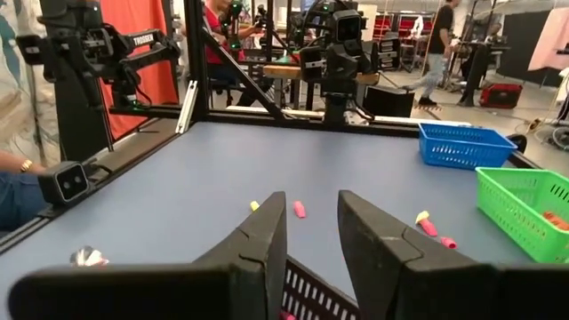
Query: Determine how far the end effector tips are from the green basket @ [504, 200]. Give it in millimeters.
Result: 369
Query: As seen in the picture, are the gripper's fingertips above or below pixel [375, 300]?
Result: above
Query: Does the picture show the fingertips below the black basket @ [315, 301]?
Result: no
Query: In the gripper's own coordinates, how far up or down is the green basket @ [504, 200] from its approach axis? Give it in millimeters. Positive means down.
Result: 120
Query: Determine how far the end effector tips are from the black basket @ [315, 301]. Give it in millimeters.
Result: 158
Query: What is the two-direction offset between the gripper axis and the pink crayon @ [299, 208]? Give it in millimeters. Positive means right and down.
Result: (10, 143)
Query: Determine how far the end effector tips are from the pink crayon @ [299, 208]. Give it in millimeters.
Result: 285
